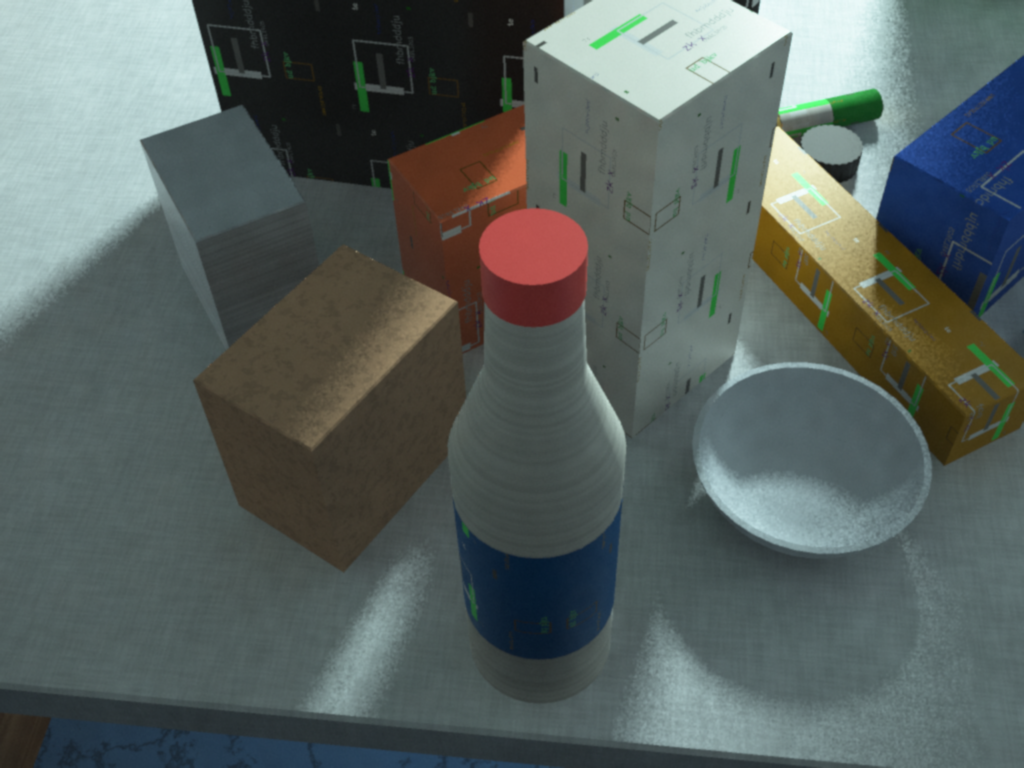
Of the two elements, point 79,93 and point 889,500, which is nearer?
point 889,500

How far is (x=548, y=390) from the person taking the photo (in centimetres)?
35.5

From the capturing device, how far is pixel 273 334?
497 millimetres

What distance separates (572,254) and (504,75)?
31.0cm

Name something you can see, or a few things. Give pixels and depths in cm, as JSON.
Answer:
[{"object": "cap", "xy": [834, 150], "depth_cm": 68.0}]

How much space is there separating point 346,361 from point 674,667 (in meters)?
0.19

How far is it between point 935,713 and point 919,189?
249mm

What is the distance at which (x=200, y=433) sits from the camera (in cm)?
58.2

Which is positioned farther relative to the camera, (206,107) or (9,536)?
(206,107)

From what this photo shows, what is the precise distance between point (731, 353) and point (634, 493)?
9.8 centimetres

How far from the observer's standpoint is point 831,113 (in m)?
0.70

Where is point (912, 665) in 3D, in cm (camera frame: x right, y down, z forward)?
(16.6, 11.7, 49.6)

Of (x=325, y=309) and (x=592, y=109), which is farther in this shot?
(x=325, y=309)

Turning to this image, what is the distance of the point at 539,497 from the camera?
378 millimetres

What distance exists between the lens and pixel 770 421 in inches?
22.29

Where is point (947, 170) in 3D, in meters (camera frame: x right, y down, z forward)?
(0.209, -0.102, 0.573)

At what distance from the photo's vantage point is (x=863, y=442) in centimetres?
55.5

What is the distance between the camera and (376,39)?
2.004 ft
